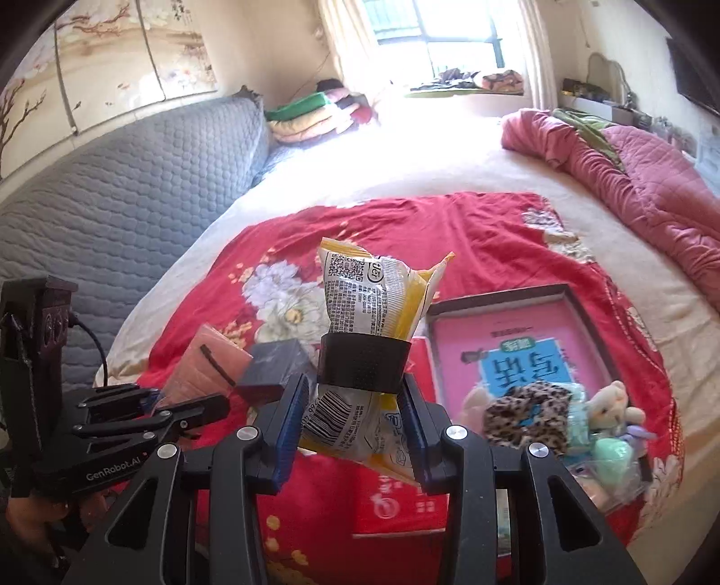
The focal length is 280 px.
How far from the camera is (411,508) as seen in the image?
0.502 feet

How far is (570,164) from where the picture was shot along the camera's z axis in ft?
1.966

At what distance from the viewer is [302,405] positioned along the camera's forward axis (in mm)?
102

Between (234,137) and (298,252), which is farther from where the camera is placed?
(234,137)

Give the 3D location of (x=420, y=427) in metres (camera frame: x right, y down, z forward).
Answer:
(0.020, 0.037, 0.080)

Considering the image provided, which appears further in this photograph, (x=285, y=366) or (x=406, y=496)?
(x=285, y=366)

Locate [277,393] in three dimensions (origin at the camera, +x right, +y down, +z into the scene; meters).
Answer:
(-0.086, 0.096, 0.293)

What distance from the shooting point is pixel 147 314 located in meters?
0.583

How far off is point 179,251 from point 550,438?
3.535ft

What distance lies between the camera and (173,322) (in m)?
0.504

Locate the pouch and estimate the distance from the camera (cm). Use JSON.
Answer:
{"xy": [212, 360], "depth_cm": 17.0}

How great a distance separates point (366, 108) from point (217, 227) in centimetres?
197.6

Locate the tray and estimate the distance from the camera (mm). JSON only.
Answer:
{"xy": [495, 299], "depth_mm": 342}

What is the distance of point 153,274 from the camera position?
28.22 inches

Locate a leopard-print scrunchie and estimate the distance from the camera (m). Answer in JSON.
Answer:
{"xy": [527, 414], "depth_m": 0.196}

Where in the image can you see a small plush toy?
[608,401]

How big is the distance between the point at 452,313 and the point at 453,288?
7.2 cm

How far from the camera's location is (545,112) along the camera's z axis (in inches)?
27.41

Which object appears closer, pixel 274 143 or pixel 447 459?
pixel 447 459

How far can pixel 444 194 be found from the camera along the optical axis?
659mm

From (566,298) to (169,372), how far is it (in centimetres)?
65.9
